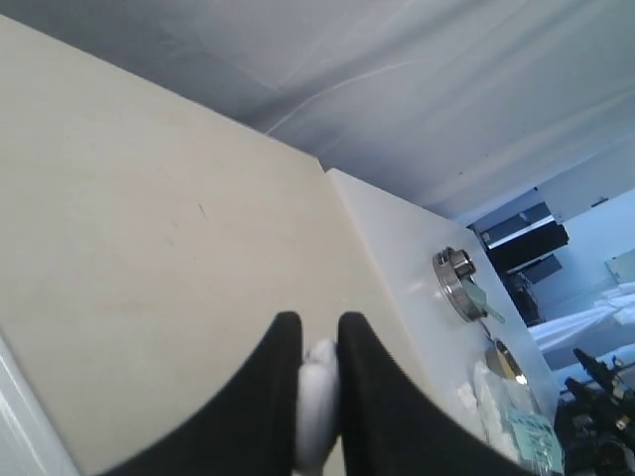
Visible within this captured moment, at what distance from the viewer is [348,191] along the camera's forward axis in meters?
1.028

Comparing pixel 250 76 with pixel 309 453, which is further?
pixel 250 76

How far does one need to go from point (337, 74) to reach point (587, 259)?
513.6cm

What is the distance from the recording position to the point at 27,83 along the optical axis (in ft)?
1.425

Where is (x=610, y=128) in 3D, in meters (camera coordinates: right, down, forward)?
(1.158, -0.343, 1.946)

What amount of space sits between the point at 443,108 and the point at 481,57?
0.171 m

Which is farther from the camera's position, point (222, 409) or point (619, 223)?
point (619, 223)

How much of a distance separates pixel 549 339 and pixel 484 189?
6.237 ft

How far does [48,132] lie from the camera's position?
1.396ft

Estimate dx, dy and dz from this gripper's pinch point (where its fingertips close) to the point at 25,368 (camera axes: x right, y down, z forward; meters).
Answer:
(-0.182, 0.063, 0.185)

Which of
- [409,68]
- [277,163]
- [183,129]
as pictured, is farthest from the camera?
[409,68]

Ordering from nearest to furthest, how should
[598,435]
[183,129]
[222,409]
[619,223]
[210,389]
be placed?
[222,409] < [210,389] < [183,129] < [598,435] < [619,223]

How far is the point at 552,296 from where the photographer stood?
529.0cm

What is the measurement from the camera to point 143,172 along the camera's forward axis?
1.663ft

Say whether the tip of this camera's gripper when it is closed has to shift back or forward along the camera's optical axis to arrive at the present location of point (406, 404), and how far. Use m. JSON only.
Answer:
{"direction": "back", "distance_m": 0.042}

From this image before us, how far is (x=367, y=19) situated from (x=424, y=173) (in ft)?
2.604

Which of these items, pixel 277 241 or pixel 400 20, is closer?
pixel 277 241

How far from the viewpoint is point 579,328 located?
10.931ft

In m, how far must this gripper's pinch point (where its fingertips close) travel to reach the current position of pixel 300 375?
0.020

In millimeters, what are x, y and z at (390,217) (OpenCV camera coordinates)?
(183, 5, 1213)

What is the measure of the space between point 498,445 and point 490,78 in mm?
825

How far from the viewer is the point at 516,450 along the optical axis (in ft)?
2.954

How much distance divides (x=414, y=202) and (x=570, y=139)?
2.164 feet

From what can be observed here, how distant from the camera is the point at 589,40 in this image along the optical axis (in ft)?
4.045

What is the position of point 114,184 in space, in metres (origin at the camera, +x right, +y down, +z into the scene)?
(-0.189, -0.029, 0.460)

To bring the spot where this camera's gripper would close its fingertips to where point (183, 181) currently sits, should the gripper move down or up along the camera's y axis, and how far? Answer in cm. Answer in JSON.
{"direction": "up", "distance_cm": 7.0}

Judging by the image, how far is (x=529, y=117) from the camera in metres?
1.526
